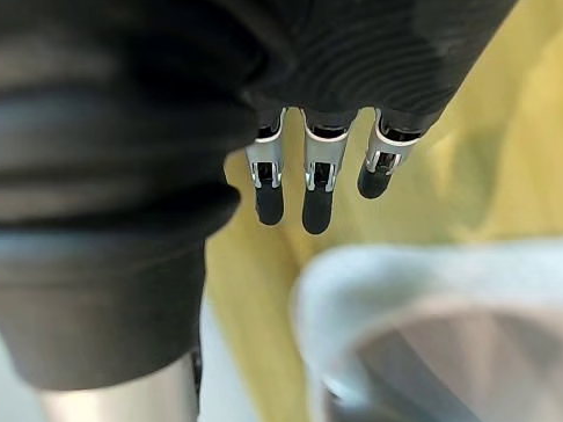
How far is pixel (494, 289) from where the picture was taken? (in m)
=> It's roughly 0.140 m from the lens.
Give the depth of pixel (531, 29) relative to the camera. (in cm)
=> Around 10.2 cm.
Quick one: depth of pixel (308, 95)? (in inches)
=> I'd estimate 3.0 in.
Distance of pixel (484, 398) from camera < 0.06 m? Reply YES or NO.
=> NO
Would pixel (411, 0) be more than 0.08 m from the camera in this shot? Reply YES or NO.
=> NO
